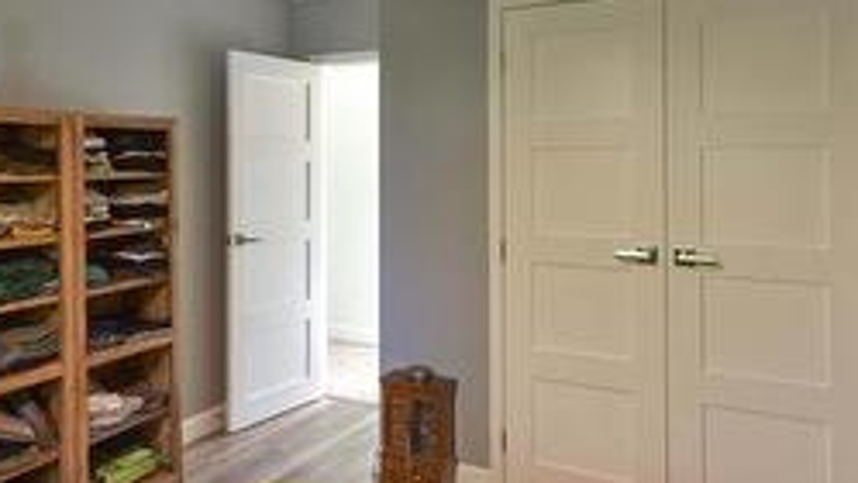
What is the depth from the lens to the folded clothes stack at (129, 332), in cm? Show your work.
Edges: (87, 340), (170, 323)
Real size across the line of sight ≈ 33.4 cm
Size in the image = √((170 - 87)² + (340 - 323)²) = 85 px
Focal length ≈ 730 px
Depth = focal length · real size / size in the image = 730 · 33.4 / 85 = 286.8 cm
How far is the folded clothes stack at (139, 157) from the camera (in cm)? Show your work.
Edges: (108, 153), (170, 156)
Real size across the line of sight ≈ 24.7 cm
Size in the image = √((170 - 108)² + (156 - 153)²) = 62 px
Depth = focal length · real size / size in the image = 730 · 24.7 / 62 = 290.8 cm
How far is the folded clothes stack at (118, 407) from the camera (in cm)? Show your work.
Edges: (86, 410), (160, 406)
Real size across the line of sight ≈ 28.3 cm
Size in the image = √((160 - 86)² + (410 - 406)²) = 74 px
Depth = focal length · real size / size in the image = 730 · 28.3 / 74 = 279.2 cm
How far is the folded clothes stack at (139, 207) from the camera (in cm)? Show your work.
Edges: (109, 206), (171, 204)
Real size across the line of sight ≈ 24.9 cm
Size in the image = √((171 - 109)² + (206 - 204)²) = 62 px
Depth = focal length · real size / size in the image = 730 · 24.9 / 62 = 293.2 cm
